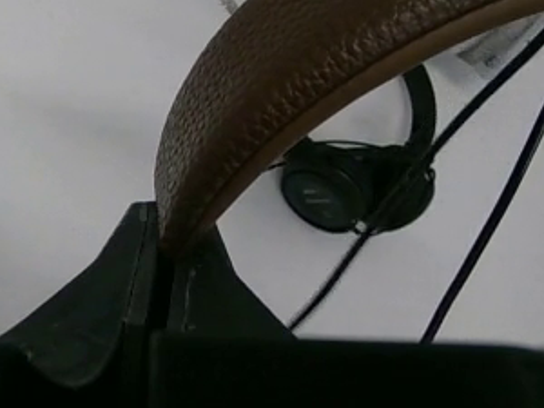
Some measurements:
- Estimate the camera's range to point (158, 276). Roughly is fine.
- Roughly 12 cm.
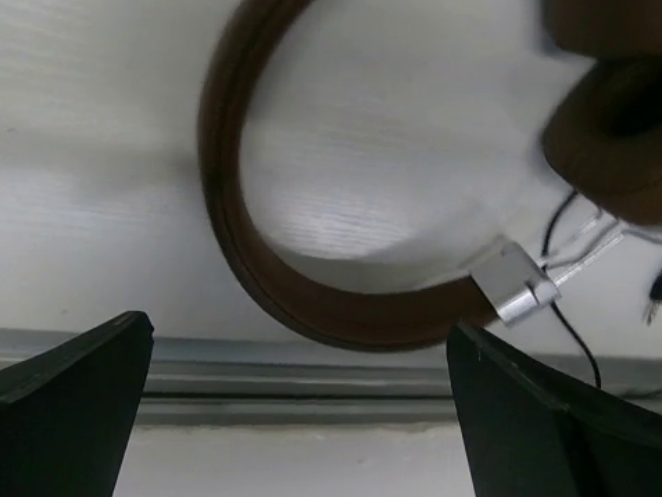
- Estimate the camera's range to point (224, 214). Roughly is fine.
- Roughly 18 cm.
